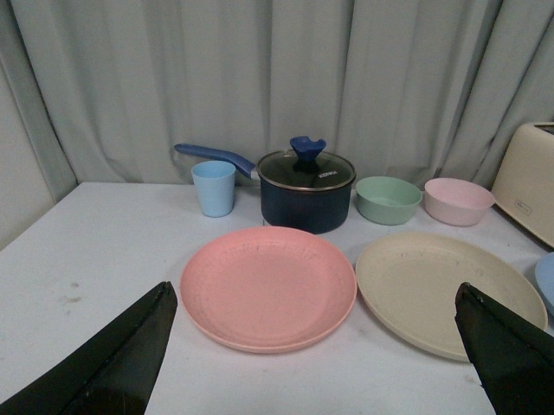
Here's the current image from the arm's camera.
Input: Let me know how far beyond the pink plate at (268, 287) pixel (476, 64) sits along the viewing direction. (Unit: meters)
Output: My estimate is 0.122 meters.
